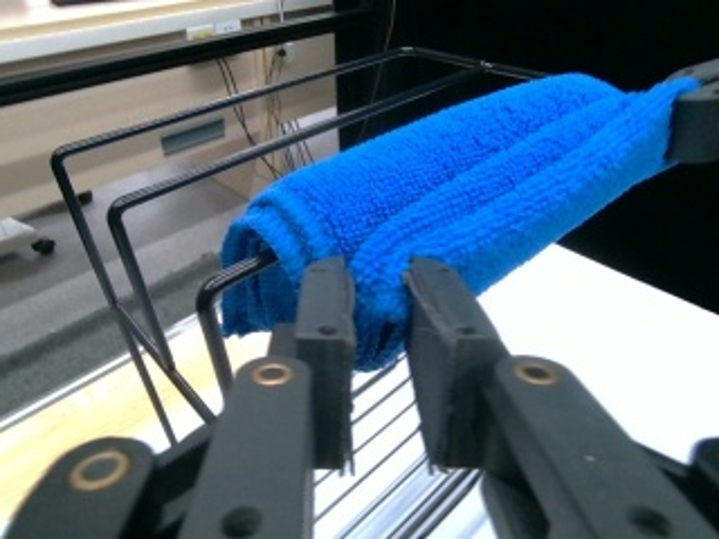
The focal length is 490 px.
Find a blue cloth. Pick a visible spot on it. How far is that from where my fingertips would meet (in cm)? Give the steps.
Where the fingertips would meet: at (368, 302), depth ≈ 11.4 cm
Blue cloth: at (466, 189), depth ≈ 14.0 cm
Ahead = object depth - fingertip depth = 14.0 - 11.4 = 2.6 cm
Right of the fingertips ≈ 3.1 cm
Down from the fingertips ≈ -3.1 cm
Distance = √(ahead² + right² + down²) = √(2.6² + 3.1² + (-3.1)²) = 5.1 cm
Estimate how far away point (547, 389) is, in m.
0.065
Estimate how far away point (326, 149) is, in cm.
192.0
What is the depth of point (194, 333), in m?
0.496
